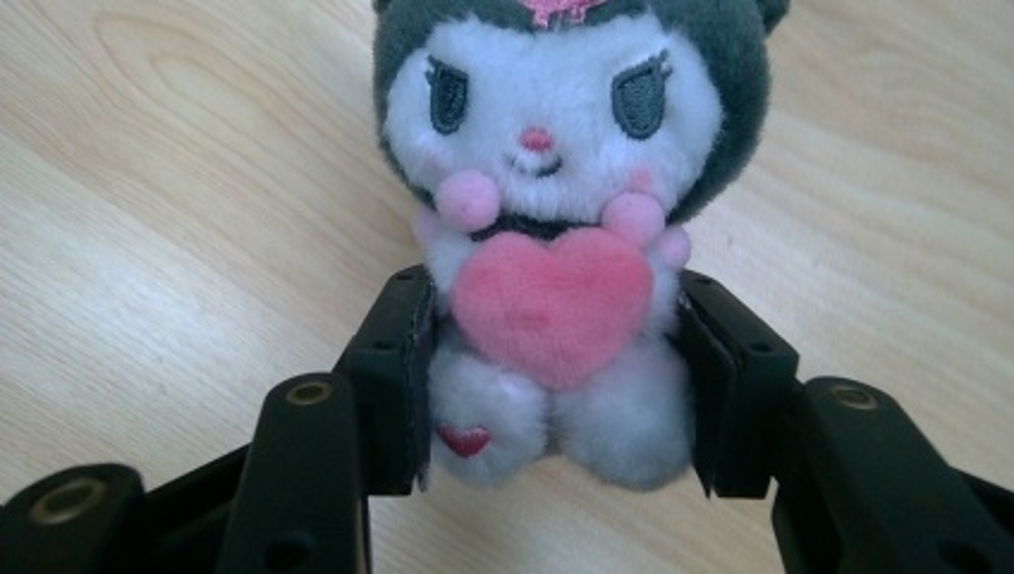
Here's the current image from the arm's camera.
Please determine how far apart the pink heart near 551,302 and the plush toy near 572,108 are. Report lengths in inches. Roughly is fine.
1 inch.
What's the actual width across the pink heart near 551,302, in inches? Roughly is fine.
1 inch.
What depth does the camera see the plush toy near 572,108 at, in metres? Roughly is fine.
0.07 metres.
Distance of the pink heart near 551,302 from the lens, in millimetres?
66 millimetres.
